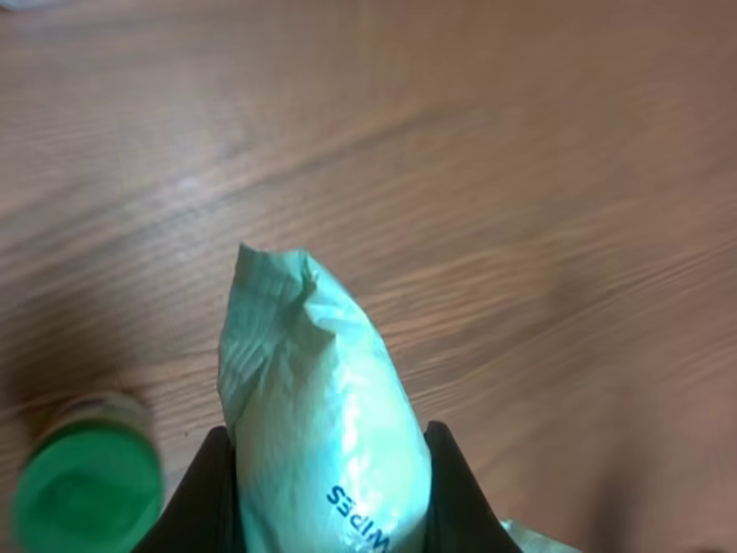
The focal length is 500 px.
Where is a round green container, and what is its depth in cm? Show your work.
Location: (91, 489)
Edge pixels: (22, 473), (160, 473)
Apparent size = 160 - 22 = 138 px
Actual size ≈ 5.9 cm
Distance from the camera = focal length × actual size / apparent size = 500 × 5.9 / 138 = 21.4 cm
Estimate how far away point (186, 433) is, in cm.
32.5
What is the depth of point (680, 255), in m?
0.49
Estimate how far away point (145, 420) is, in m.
0.31
